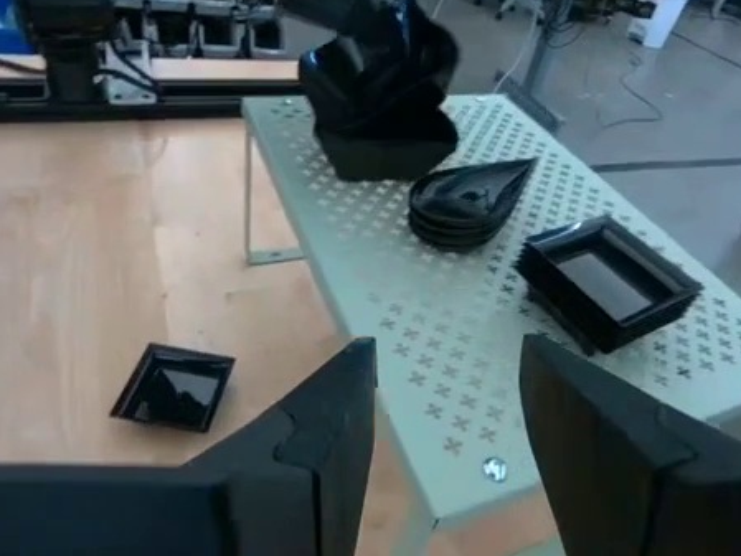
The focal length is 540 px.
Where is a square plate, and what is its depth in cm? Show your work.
Position in the image: (608, 281)
Opposite edges: (552, 230), (654, 329)
Span in the image = sqrt((654 - 552)^2 + (329 - 230)^2) = 142 px
Actual span ≈ 6.3 cm
Depth = focal length * actual span / span in the image = 540 * 6.3 / 142 = 24.0 cm
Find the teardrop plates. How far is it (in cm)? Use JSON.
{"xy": [467, 202], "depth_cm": 29.3}
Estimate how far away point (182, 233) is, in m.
0.488
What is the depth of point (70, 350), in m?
0.374
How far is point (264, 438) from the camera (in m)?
0.064
